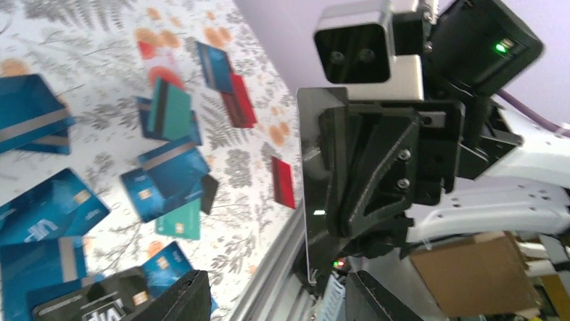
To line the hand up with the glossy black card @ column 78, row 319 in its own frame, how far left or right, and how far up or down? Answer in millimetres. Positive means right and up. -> [-152, -129]
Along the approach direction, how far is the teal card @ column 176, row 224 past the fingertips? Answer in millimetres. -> 207
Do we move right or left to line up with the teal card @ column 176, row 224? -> left
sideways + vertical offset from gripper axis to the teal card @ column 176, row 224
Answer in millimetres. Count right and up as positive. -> [-108, -119]
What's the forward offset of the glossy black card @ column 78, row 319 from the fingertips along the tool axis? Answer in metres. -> 0.094
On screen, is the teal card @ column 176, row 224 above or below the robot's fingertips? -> above
